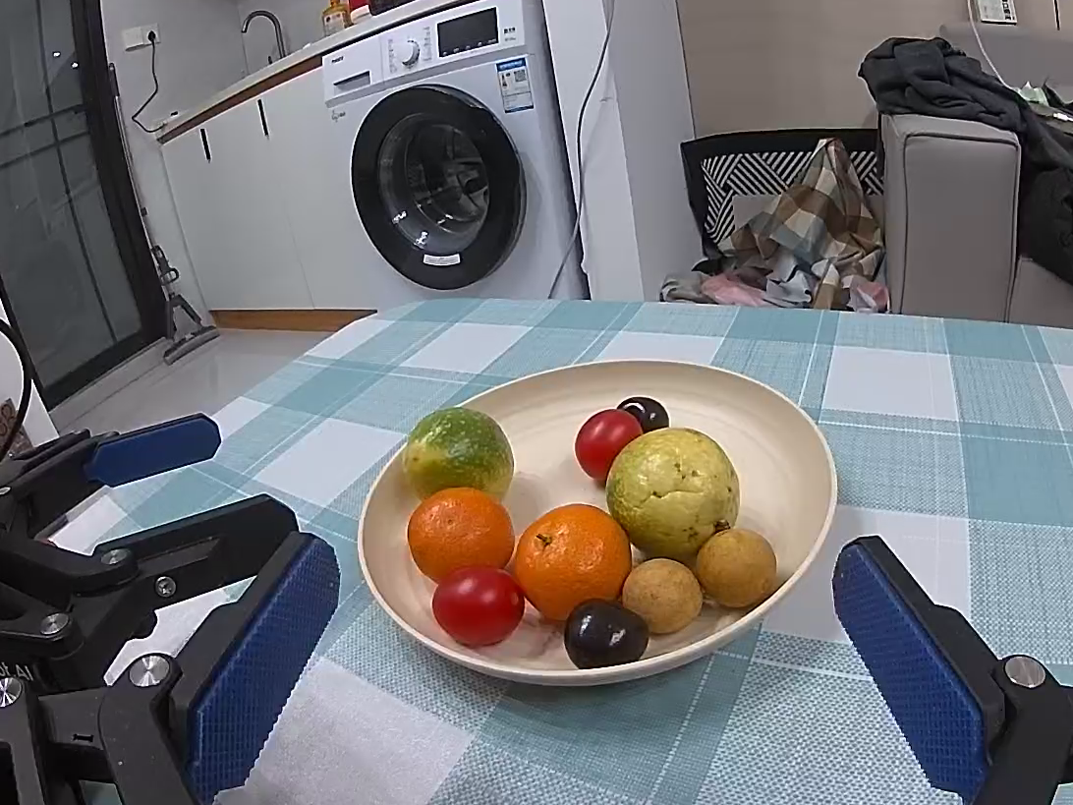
[request] teleop here, will the green-yellow round fruit at <669, 484> fit between the pads at 80 mm open? Answer yes or no.
[reply] Yes
[request] Which is closer to the camera if you compare the green-yellow round fruit at <669, 484> and the plate at <773, 443>?
[reply] The green-yellow round fruit
